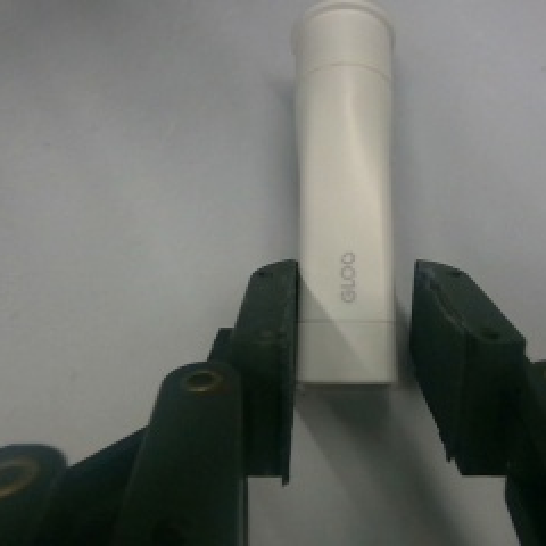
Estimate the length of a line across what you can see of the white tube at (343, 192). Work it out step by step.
Physical size: about 1.8 cm
Edge pixels: (300, 192), (386, 192)
Size in the image = 386 - 300 = 86 px
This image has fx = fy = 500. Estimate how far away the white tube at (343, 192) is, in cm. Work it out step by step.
Distance from the camera = focal length * physical size / size in the image = 500 * 1.8 / 86 = 10.5 cm
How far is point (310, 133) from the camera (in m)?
0.111
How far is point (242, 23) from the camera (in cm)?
15.1
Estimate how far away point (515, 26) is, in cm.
14.4
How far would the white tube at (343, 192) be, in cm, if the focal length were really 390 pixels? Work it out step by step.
Distance from the camera = focal length * physical size / size in the image = 390 * 1.8 / 86 = 8.2 cm
